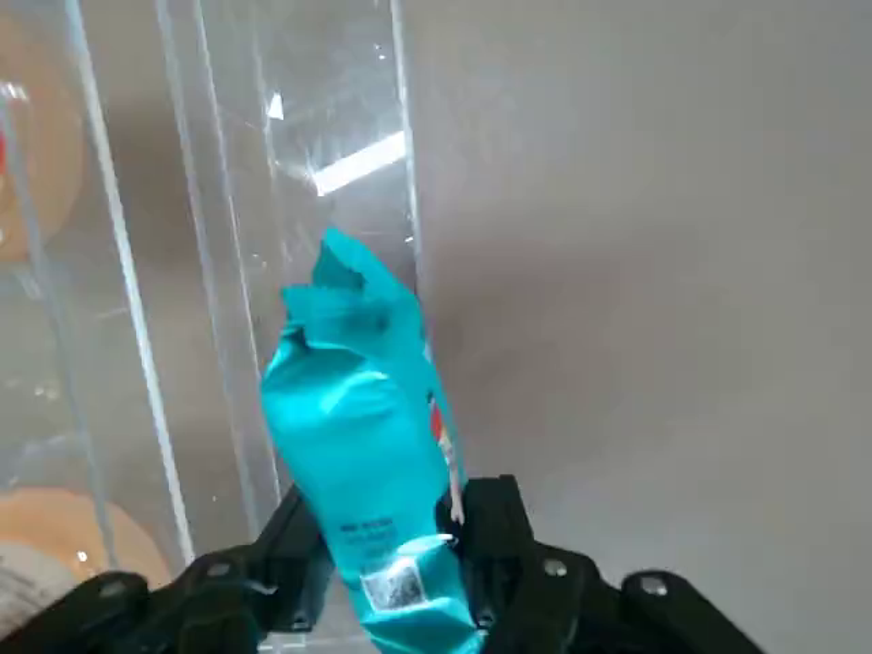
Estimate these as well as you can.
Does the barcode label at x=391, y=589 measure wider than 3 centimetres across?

No

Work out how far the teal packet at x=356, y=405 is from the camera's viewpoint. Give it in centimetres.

Roughly 9.7 centimetres

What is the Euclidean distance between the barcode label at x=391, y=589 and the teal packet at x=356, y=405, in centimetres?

Roughly 4.4 centimetres

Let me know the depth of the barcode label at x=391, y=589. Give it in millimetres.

Roughly 112 millimetres

